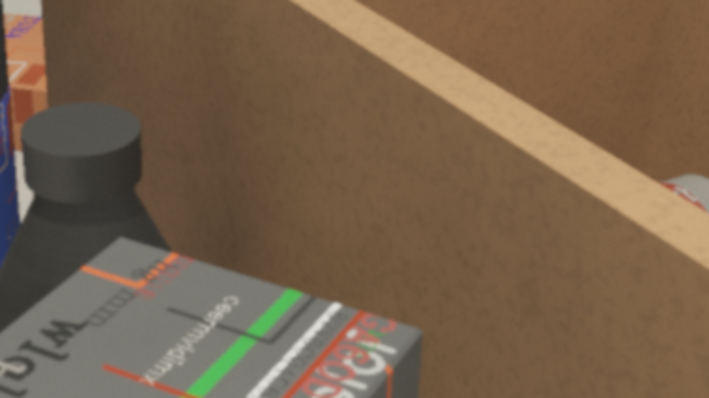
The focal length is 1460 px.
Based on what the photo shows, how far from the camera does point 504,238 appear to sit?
0.296 meters

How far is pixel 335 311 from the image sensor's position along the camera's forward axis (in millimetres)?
263

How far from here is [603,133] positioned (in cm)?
66.7

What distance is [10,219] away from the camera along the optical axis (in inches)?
18.08

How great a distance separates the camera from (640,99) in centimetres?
67.1

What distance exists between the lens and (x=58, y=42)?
49.2cm
